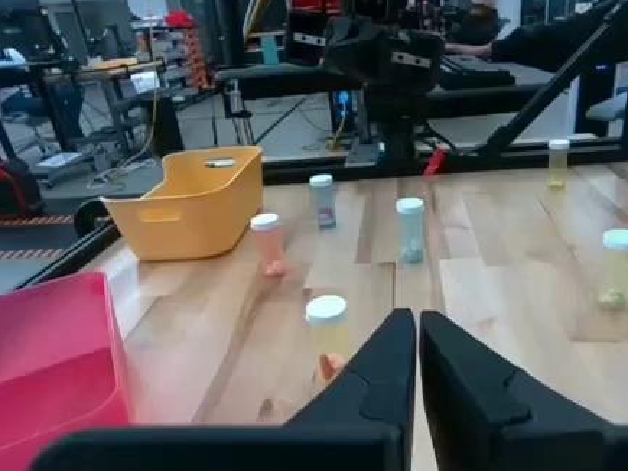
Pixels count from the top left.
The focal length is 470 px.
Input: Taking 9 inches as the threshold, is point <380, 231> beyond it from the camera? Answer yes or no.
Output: Yes.
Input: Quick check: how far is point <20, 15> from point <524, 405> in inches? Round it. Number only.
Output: 173
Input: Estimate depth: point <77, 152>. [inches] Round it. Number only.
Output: 146
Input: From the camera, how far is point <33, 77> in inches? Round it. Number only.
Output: 144
